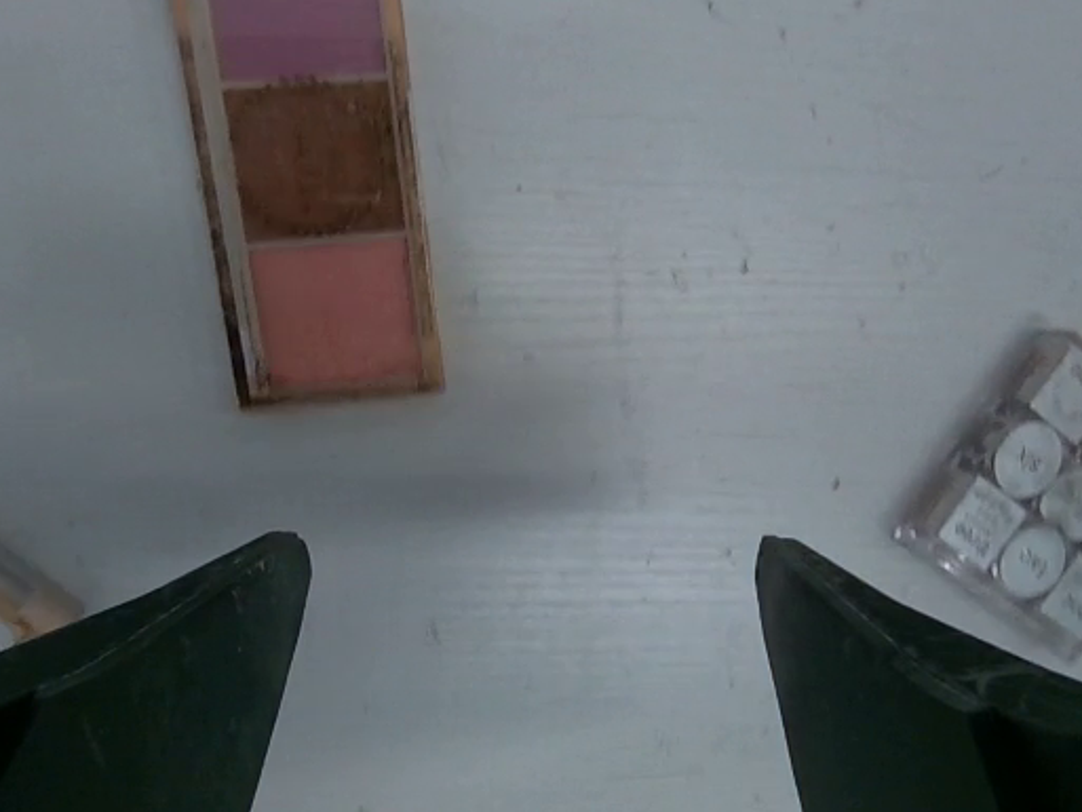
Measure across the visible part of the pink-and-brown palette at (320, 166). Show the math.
Actual span ≈ 4.6 cm
Endpoints: (202, 179), (413, 156)
Span in pixels = √((413 − 202)² + (179 − 156)²) = 212 px
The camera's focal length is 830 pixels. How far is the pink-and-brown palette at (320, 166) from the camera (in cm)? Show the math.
Distance = focal length × actual span ÷ span in pixels = 830 × 4.6 ÷ 212 = 18.0 cm
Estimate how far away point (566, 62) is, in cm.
18.8
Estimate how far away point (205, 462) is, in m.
0.19
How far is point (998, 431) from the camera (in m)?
0.22
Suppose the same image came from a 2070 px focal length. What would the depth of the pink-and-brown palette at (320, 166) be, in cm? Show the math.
Distance = focal length × actual span ÷ span in pixels = 2070 × 4.6 ÷ 212 = 44.9 cm
